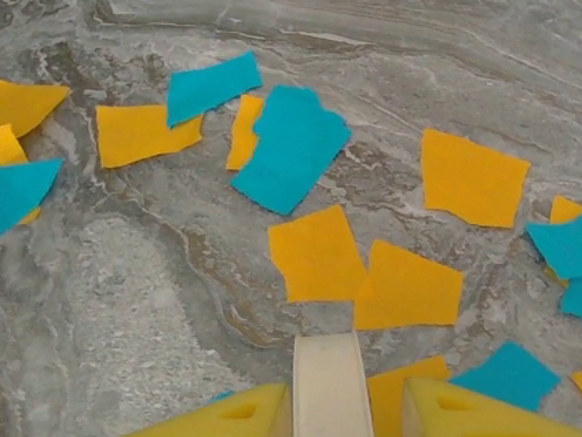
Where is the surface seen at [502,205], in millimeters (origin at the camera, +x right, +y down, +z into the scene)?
(123, -8, 303)

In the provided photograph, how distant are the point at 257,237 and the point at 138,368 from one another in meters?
0.089

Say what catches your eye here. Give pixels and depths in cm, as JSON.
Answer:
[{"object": "cream strip", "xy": [332, 408], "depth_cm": 9.7}]

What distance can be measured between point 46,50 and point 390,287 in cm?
29.2

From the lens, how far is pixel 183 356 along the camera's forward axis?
0.872 feet

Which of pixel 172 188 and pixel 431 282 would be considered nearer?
pixel 431 282

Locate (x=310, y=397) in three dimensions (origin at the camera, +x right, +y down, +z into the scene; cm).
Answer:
(0.4, 3.3, 10.0)

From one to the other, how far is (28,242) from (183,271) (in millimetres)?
88

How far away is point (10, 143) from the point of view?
1.090 feet

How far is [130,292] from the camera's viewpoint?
285 mm

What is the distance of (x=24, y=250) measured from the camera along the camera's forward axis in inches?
11.86

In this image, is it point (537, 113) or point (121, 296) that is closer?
point (121, 296)

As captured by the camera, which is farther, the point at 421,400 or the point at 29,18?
the point at 29,18

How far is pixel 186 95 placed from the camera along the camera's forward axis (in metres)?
0.358

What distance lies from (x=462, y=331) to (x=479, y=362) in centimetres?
1.7

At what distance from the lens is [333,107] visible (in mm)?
349

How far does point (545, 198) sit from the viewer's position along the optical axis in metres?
0.305

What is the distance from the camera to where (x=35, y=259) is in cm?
29.8
